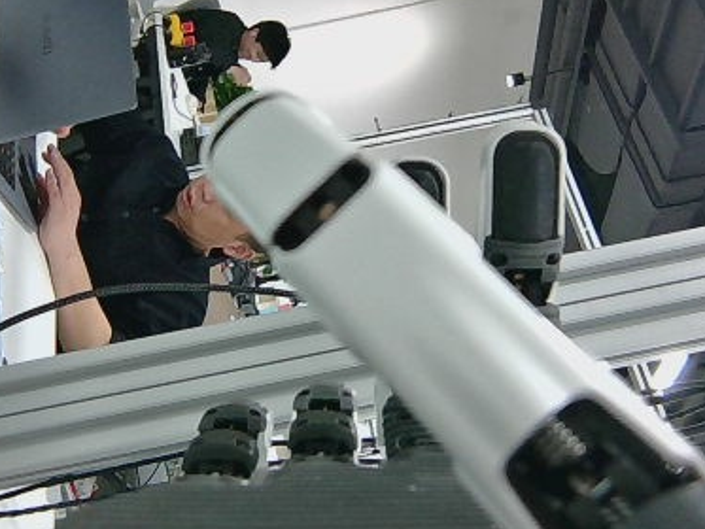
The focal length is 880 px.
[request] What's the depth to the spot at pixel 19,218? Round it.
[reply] Approximately 46 in.
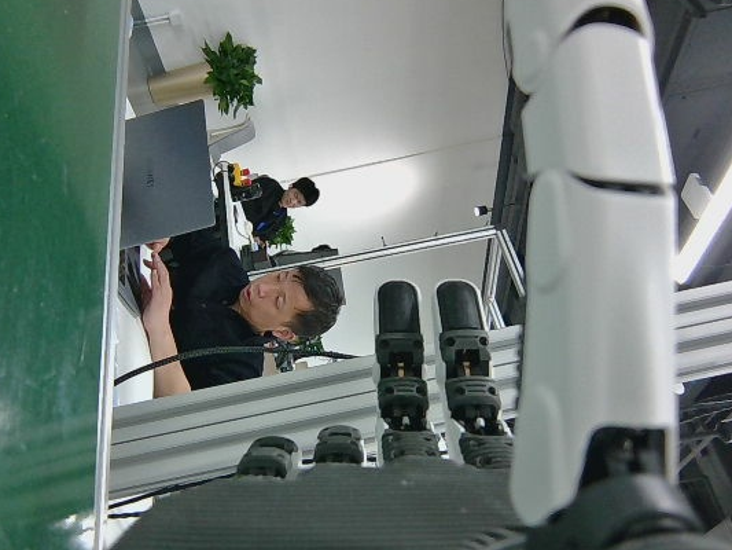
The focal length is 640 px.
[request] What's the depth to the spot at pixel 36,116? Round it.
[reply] Approximately 12 in.
